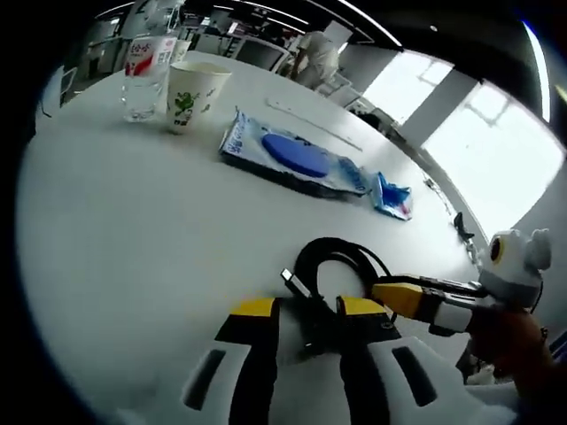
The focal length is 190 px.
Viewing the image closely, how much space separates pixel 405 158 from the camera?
0.98 m

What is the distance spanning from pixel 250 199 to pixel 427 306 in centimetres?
18.4

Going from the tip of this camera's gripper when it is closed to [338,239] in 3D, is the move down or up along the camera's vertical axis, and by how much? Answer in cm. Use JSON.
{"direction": "up", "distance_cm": 2.9}

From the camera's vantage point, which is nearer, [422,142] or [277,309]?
[277,309]

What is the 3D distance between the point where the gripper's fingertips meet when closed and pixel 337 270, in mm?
62

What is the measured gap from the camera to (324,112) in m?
0.56

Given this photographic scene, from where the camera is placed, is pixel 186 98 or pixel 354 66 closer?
pixel 186 98

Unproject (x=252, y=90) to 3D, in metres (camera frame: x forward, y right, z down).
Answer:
(0.374, -0.123, -0.315)

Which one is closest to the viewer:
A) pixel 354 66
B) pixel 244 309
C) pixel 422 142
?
pixel 244 309

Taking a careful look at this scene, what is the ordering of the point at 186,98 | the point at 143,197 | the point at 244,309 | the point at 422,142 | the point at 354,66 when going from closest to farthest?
1. the point at 244,309
2. the point at 143,197
3. the point at 186,98
4. the point at 422,142
5. the point at 354,66

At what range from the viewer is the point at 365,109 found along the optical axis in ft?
8.65

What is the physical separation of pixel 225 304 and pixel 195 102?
19.2cm

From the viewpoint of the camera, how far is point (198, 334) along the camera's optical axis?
85 millimetres

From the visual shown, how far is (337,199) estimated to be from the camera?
0.25 metres

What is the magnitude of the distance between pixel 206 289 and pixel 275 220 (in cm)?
8.8

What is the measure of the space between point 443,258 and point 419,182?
0.51 metres

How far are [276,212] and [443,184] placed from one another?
249.9 centimetres

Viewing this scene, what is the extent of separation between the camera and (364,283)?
181 mm

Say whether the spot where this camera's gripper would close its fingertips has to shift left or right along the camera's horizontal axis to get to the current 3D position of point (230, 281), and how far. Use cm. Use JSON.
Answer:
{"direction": "left", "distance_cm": 4.6}

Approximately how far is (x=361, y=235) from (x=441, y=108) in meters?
3.14

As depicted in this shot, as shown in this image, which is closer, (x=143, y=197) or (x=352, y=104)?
(x=143, y=197)

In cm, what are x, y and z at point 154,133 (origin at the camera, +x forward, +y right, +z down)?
(15.0, -17.1, -9.9)

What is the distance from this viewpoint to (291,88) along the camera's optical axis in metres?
0.61

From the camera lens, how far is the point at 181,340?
7.6 centimetres

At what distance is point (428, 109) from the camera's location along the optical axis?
6.882 feet

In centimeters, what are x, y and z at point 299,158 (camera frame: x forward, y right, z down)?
(23.4, -0.3, -7.7)

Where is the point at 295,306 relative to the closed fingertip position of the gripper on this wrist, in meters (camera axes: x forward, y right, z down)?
(0.006, -0.002, 0.016)
